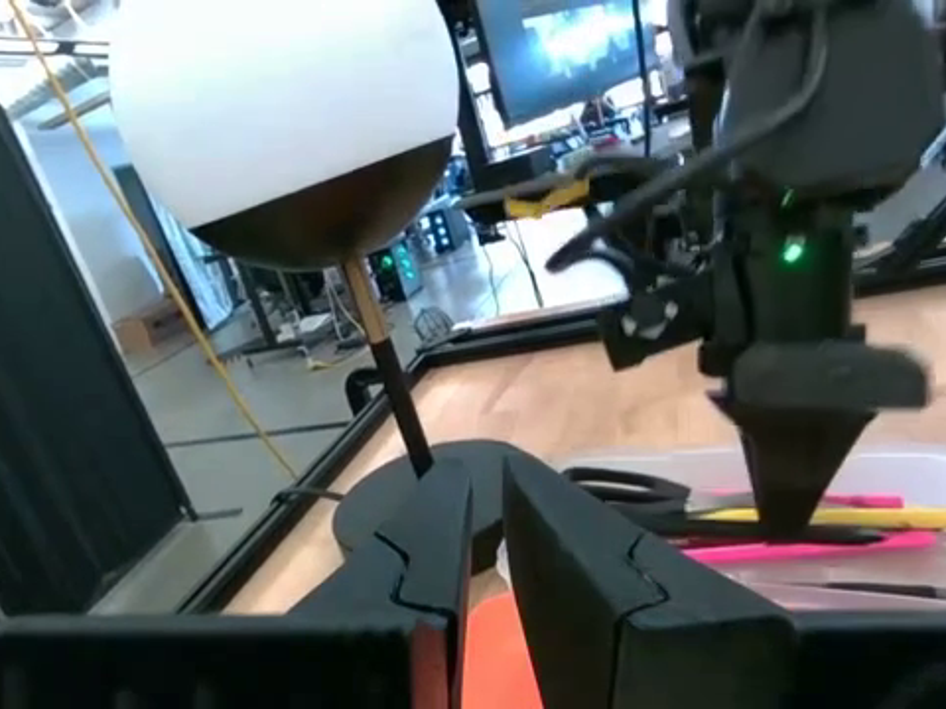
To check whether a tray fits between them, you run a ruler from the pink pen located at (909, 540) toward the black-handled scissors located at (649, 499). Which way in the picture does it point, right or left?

left

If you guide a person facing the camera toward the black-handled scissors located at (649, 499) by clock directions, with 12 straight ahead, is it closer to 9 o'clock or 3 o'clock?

9 o'clock

